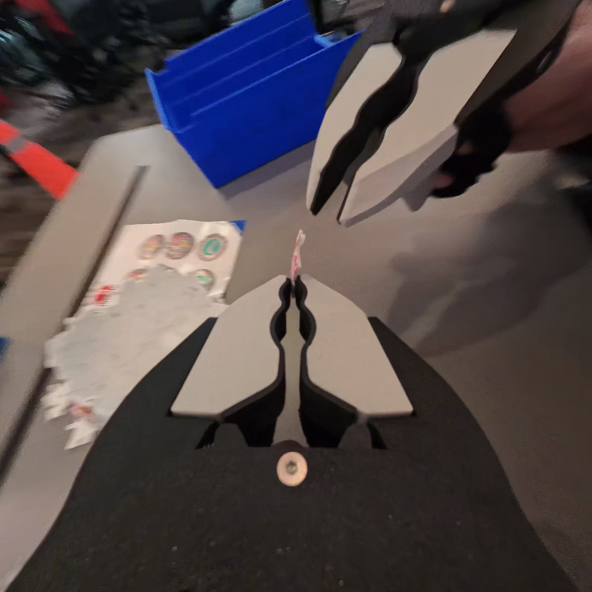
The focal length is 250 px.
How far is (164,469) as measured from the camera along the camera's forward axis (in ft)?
0.160

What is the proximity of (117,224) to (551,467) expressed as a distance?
0.570 metres

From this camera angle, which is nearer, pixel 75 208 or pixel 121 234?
pixel 121 234

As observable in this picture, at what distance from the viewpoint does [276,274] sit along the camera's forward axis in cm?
29.2

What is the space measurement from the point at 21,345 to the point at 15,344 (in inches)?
0.54

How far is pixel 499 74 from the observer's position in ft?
0.306

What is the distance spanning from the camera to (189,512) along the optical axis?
0.043 metres

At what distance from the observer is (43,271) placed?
15.46 inches

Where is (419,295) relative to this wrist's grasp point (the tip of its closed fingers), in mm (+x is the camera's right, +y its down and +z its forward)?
(122, 9, 100)

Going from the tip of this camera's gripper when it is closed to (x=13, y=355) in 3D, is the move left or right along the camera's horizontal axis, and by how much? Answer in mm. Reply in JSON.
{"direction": "left", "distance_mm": 372}

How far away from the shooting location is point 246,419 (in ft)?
0.219

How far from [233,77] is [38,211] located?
220.7cm

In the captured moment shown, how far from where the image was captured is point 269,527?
42 mm

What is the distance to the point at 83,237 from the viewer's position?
16.01 inches

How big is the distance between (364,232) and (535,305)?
0.169 metres

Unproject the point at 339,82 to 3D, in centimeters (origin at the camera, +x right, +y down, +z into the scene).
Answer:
(2.4, -11.8, 13.7)

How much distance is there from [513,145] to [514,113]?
3.6 centimetres

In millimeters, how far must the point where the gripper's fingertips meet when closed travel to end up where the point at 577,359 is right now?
232

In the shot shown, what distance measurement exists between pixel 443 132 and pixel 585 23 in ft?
0.328

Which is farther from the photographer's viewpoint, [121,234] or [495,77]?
[121,234]

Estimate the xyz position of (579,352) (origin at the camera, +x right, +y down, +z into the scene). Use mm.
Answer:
(221, 44, 194)

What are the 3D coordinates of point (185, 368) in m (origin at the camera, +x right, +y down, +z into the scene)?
(-0.033, 0.022, 0.075)

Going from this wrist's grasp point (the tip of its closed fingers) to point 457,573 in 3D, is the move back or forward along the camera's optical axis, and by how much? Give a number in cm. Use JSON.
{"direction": "back", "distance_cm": 10.6}

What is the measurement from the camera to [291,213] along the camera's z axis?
0.330 metres

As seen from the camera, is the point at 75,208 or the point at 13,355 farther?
the point at 75,208

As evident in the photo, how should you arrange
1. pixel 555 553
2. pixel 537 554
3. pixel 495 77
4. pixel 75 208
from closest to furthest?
pixel 537 554 → pixel 495 77 → pixel 555 553 → pixel 75 208

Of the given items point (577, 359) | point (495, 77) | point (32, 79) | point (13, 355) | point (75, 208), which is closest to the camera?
point (495, 77)
